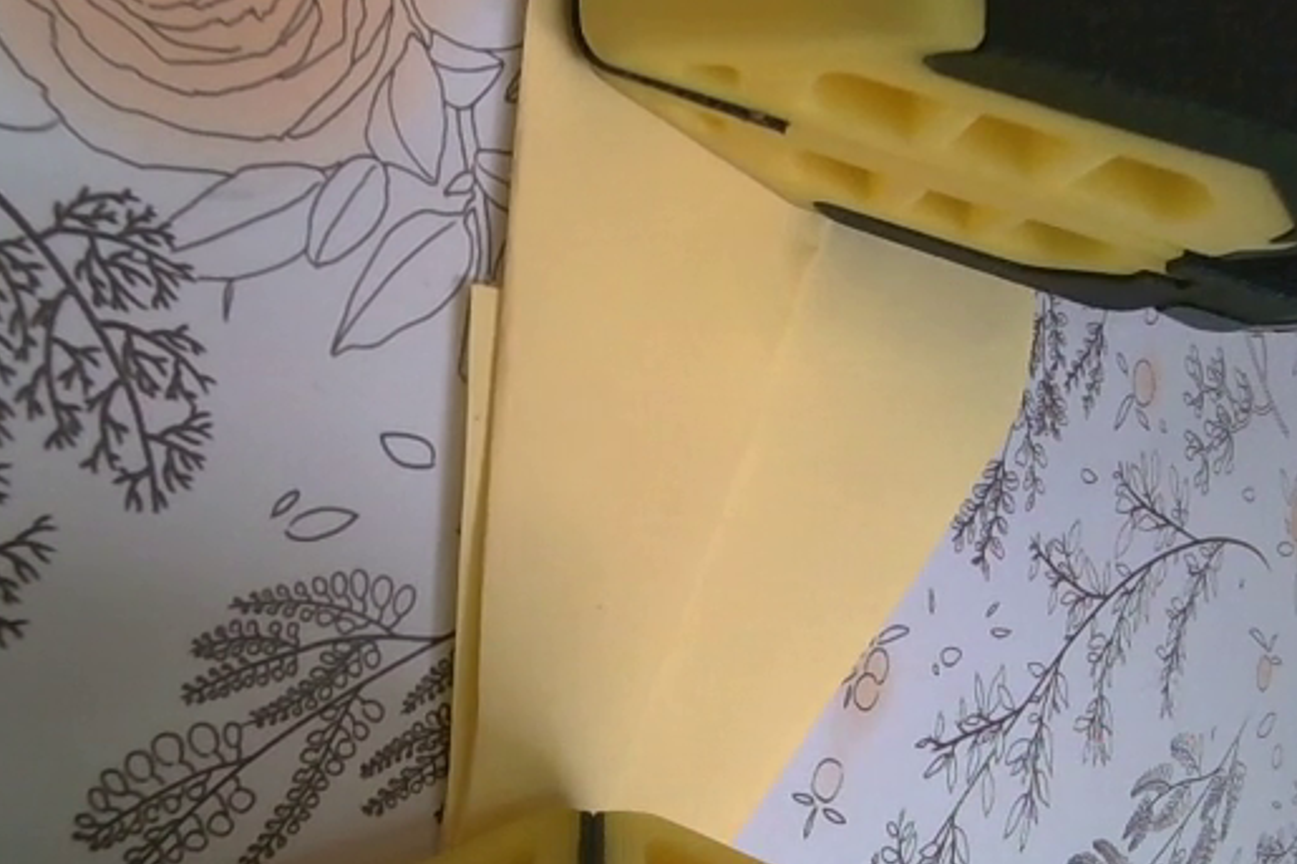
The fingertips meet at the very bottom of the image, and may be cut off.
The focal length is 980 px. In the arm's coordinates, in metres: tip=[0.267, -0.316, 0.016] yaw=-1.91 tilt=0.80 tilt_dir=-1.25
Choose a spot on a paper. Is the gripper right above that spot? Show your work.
Paper: at (754, 399)
Where the gripper would land: (561, 850)
Error right in the picture: about 0.027 m
Error up in the picture: about 0.046 m
Picture right, in the arm's axes = (cos(yaw), sin(yaw)) = (cos(-1.91), sin(-1.91)) = (-0.333, -0.943)
Picture up, in the arm's axes = (-sin(yaw), cos(yaw)) = (0.943, -0.333)
Move = error right * picture right + error up * picture up = 0.027 * (-0.333, -0.943) + 0.046 * (0.943, -0.333) = (0.034, -0.041) m
Goal = tip + move = (0.267, -0.316) + (0.034, -0.041) = (0.301, -0.357) m
Length of the move = sqrt(0.034^2 + (-0.041)^2) = 0.053 m
Lined up (within 0.02 m)? 0.053 >= 0.02, so no
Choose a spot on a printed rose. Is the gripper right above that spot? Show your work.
Printed rose: at (205, 34)
Where the gripper would land: (561, 850)
Error right in the picture: about -0.034 m
Error up in the picture: about 0.071 m
Picture right, in the arm's axes = (cos(yaw), sin(yaw)) = (cos(-1.91), sin(-1.91)) = (-0.333, -0.943)
Picture up, in the arm's axes = (-sin(yaw), cos(yaw)) = (0.943, -0.333)
Move = error right * picture right + error up * picture up = -0.034 * (-0.333, -0.943) + 0.071 * (0.943, -0.333) = (0.078, 0.008) m
Goal = tip + move = (0.267, -0.316) + (0.078, 0.008) = (0.345, -0.308) m
Length of the move = sqrt(0.078^2 + 0.008^2) = 0.078 m
Lined up (within 0.02 m)? 0.078 >= 0.02, so no
